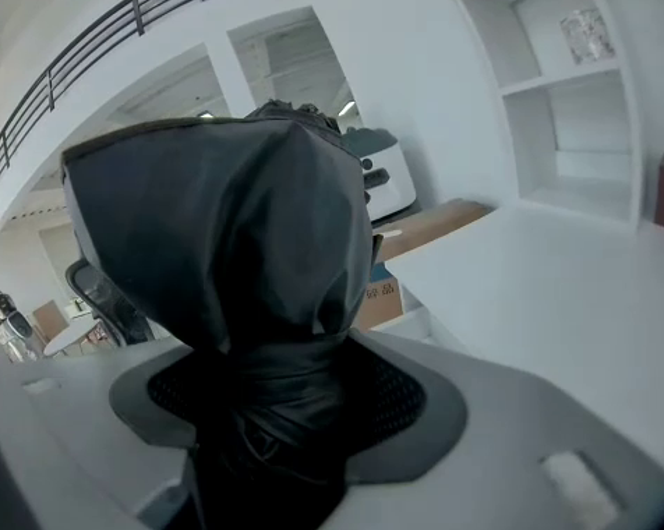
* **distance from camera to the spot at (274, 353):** 8.4 centimetres.
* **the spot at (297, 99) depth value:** 331.4 centimetres.
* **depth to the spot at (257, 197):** 6.6 centimetres.
